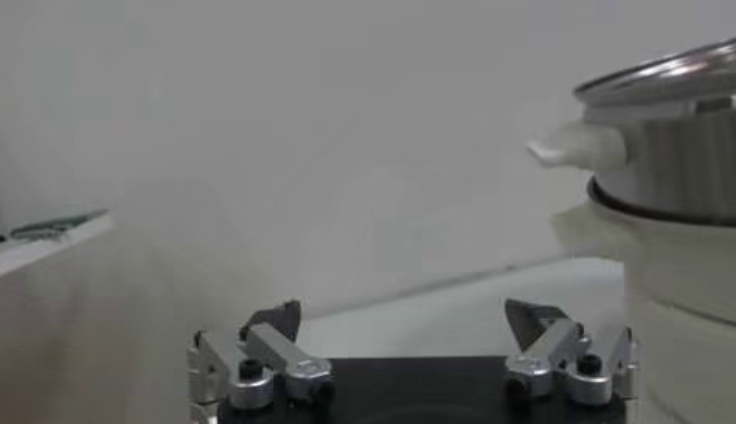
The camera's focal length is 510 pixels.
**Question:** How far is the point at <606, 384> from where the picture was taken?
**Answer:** 149 mm

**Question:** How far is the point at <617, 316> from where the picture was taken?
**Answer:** 474 mm

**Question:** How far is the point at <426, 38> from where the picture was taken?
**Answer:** 604 mm

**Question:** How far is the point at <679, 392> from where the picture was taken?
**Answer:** 309 mm

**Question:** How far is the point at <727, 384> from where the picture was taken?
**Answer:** 271 mm

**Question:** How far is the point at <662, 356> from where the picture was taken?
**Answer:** 316 mm

